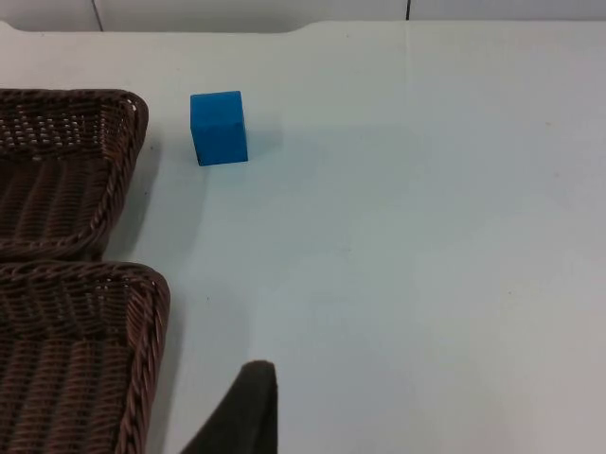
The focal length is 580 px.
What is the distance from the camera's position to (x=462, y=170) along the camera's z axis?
0.554m

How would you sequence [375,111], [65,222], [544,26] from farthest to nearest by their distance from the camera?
[544,26] > [375,111] > [65,222]

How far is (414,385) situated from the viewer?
41.2 centimetres

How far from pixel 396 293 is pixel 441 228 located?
83mm

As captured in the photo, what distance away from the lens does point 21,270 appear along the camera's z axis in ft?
1.351

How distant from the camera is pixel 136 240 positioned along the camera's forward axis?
511mm

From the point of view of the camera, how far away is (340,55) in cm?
69.0

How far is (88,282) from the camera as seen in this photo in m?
0.405

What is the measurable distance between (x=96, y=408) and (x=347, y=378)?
17.5 centimetres

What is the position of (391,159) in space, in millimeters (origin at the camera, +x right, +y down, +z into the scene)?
(88, -83, 569)

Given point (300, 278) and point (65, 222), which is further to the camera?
point (65, 222)

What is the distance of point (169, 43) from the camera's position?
28.27 inches

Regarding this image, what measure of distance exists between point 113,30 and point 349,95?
0.350m

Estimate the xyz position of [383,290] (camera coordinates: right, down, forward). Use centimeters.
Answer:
(6.6, 3.9, 46.6)

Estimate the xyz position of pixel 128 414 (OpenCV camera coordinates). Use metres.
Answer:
(-0.100, 0.099, 0.335)

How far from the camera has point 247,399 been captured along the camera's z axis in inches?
3.83

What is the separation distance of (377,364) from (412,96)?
332 millimetres

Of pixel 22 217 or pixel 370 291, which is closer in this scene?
pixel 370 291

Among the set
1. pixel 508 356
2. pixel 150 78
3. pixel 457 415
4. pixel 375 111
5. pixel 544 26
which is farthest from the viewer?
pixel 544 26

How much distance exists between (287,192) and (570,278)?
25.4 centimetres

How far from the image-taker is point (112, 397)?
0.401 m

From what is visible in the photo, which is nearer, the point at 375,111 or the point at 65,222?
the point at 65,222

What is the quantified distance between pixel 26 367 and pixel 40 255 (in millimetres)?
81
